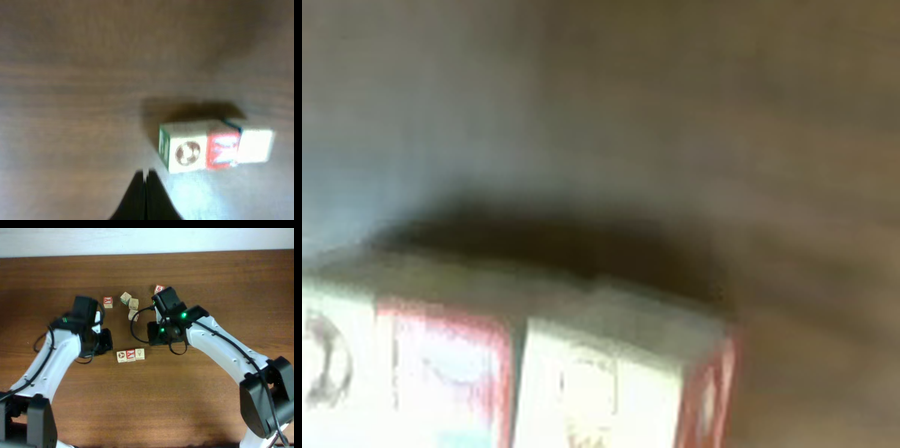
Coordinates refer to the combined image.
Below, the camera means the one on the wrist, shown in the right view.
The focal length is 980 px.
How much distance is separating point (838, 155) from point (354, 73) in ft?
0.355

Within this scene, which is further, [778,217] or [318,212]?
[318,212]

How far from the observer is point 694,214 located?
189 millimetres

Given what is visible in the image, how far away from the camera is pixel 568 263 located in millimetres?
204

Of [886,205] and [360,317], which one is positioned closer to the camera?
[886,205]

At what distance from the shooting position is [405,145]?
217mm

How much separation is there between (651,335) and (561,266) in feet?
0.110

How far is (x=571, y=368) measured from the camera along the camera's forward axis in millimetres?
172

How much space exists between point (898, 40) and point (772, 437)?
0.080 metres

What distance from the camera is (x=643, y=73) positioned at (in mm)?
188

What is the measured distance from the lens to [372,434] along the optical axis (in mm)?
196

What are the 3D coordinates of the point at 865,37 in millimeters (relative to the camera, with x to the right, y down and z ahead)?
(47, -33, 166)

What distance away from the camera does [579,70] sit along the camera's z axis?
19.4 cm

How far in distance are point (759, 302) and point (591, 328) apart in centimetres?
3.3

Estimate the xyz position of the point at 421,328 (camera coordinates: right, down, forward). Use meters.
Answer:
(-0.032, 0.019, 0.184)

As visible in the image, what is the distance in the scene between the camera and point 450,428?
0.187 metres

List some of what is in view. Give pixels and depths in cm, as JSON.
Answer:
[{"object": "red letter", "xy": [442, 389], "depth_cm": 18.5}, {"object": "faint letter", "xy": [597, 428], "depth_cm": 17.2}]
